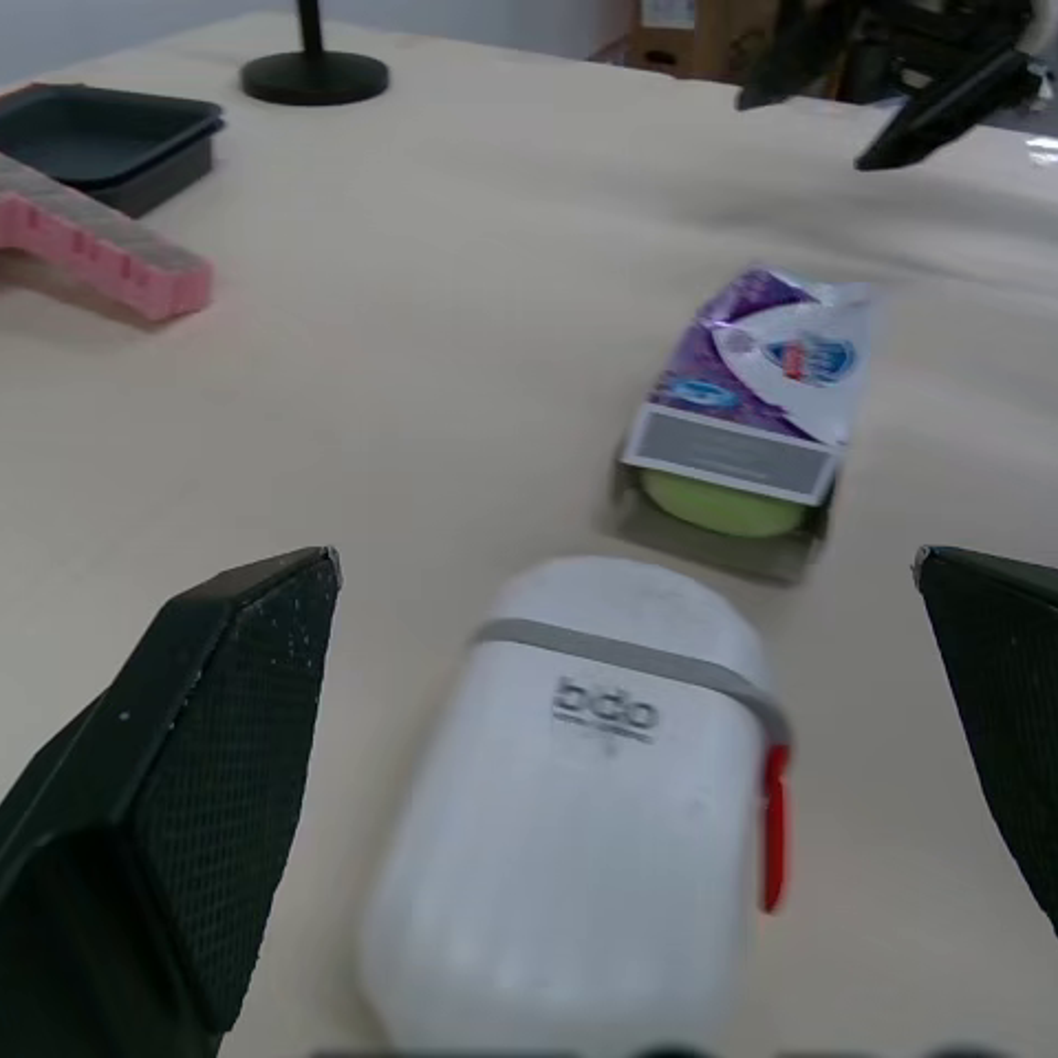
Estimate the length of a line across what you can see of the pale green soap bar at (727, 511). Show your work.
Real size ≈ 4.6 cm
Endpoints: (644, 492), (799, 528)
Apparent size = sqrt((799 - 644)^2 + (528 - 492)^2) = 159 px
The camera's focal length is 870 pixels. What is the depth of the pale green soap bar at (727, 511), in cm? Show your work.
Distance = focal length * real size / apparent size = 870 * 4.6 / 159 = 25.2 cm
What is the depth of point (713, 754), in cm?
16.4
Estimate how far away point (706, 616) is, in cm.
19.4
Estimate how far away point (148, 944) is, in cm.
6.1
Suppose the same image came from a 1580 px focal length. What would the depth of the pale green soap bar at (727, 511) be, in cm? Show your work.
Distance = focal length * real size / apparent size = 1580 * 4.6 / 159 = 45.7 cm
